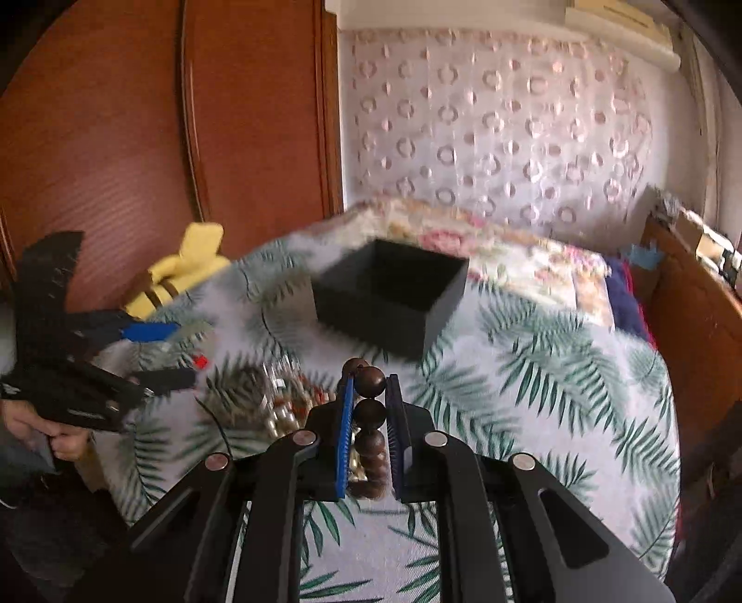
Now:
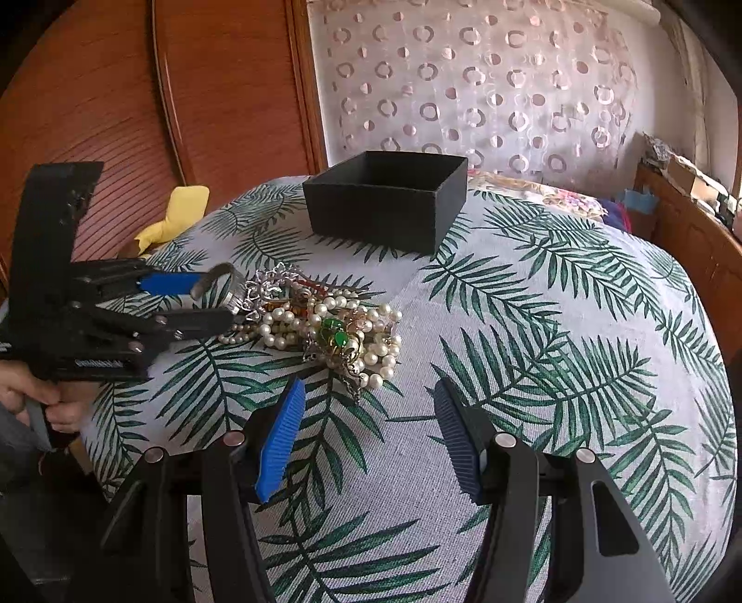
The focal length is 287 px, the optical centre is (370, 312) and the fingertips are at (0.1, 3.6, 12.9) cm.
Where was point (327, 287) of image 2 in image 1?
[323, 390]
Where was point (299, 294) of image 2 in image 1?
[301, 397]
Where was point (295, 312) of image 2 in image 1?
[296, 411]
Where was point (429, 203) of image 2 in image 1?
[420, 324]
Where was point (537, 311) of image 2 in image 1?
[499, 428]
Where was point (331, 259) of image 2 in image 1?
[330, 356]
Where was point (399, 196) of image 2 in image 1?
[395, 312]
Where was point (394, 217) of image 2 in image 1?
[388, 328]
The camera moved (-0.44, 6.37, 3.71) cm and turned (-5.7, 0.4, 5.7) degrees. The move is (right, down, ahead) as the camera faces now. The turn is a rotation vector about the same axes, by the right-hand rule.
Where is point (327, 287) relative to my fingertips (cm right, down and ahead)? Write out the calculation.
Same point in image 1: (323, 390)
Lens distortion: small
With the camera's turn undone = (323, 390) rotated by (5.7, -0.4, -5.7) degrees = (328, 364)
Disparity in y = 364 - 287 = 77 px
Pixels from centre = 364 - 312 = 52 px
Depth = (focal length * move down - pixels from centre * move ahead) / disparity = (287 * 6.37 - 52 * 3.71) / 77 = (1828.19 - 192.92) / 77 = 1635.27 / 77 = 21.2 cm
Right of the camera = (x - centre x) * depth / focal length = (327 - 370) * 21.2 / 287 = -3.2 cm
Down from the camera = (y - centre y) * depth / focal length = (287 - 312) * 21.2 / 287 = -1.8 cm
From the fingertips = (right, down, depth) - fingertips = (-3.2, -1.8, 21.2) - (0.1, 3.6, 12.9) = (-3.3, -5.4, 8.3) cm
Between the fingers? no
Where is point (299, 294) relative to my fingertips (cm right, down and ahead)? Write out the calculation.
Same point in image 1: (301, 397)
Lens distortion: small
With the camera's turn undone = (301, 397) rotated by (5.7, -0.4, -5.7) degrees = (308, 373)
Disparity in y = 373 - 294 = 79 px
Pixels from centre = 373 - 312 = 61 px
Depth = (focal length * move down - pixels from centre * move ahead) / disparity = (287 * 6.37 - 61 * 3.71) / 79 = (1828.19 - 226.31) / 79 = 1601.88 / 79 = 20.3 cm
Right of the camera = (x - centre x) * depth / focal length = (299 - 370) * 20.3 / 287 = -5.0 cm
Down from the camera = (y - centre y) * depth / focal length = (294 - 312) * 20.3 / 287 = -1.3 cm
From the fingertips = (right, down, depth) - fingertips = (-5.0, -1.3, 20.3) - (0.1, 3.6, 12.9) = (-5.1, -4.9, 7.4) cm
Between the fingers? no
